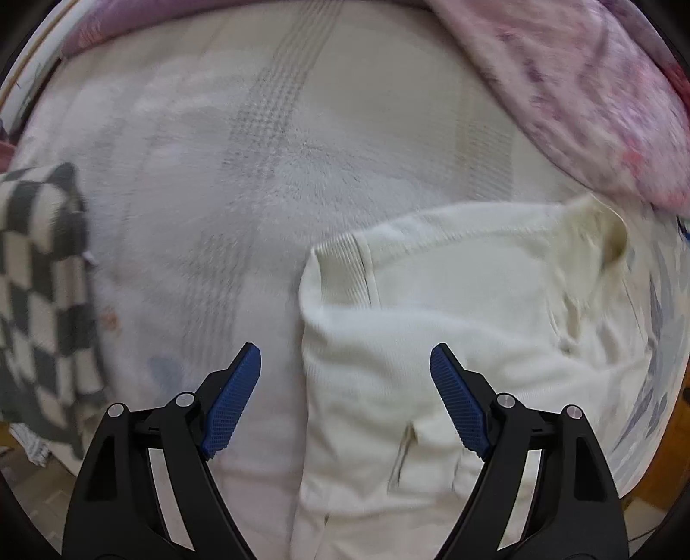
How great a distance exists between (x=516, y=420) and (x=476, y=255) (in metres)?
0.17

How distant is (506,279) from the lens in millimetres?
203

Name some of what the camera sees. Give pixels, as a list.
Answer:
- pink quilt (604, 108)
- black-and-white checked garment (39, 293)

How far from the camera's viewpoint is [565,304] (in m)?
0.21

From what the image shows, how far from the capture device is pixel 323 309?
0.19 meters

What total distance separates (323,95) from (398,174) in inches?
3.97

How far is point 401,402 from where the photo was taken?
0.18 metres

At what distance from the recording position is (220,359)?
0.637 ft

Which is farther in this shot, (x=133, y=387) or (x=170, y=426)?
(x=133, y=387)

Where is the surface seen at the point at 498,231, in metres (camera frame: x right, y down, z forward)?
(0.134, -0.041, 0.203)

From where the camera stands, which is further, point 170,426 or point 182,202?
point 182,202

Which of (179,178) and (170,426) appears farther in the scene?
(179,178)

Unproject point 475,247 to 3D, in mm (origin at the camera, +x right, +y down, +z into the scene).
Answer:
(108, -25, 202)

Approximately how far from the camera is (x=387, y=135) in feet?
0.65

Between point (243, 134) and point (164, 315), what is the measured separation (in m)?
0.17

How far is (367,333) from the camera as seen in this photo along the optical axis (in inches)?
6.82

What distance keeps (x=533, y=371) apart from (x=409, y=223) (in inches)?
7.57

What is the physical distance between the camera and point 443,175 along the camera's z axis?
20.1 centimetres
